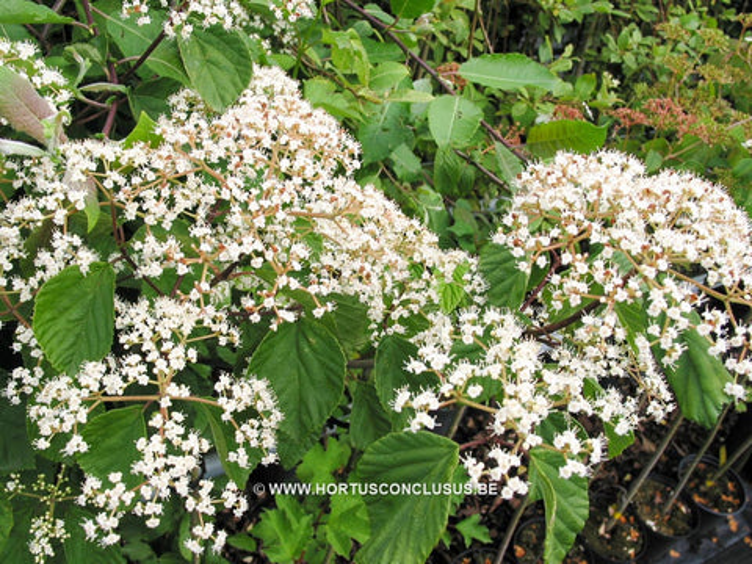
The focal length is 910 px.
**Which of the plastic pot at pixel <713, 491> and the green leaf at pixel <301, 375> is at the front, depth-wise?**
The green leaf is nearer the lens.

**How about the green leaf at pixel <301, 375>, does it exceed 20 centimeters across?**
No

